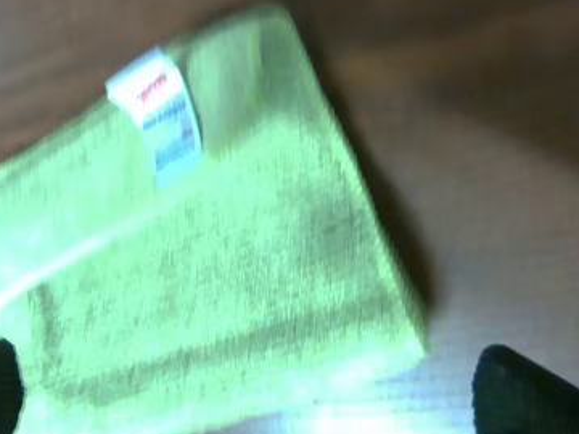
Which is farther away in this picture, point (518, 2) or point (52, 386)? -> I think point (52, 386).
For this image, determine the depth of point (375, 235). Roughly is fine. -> Depth: 17 cm.
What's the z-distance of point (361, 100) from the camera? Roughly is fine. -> Depth: 17 cm.
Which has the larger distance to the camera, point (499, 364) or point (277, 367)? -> That would be point (277, 367).
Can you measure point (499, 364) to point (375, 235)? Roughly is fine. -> About 8 cm apart.
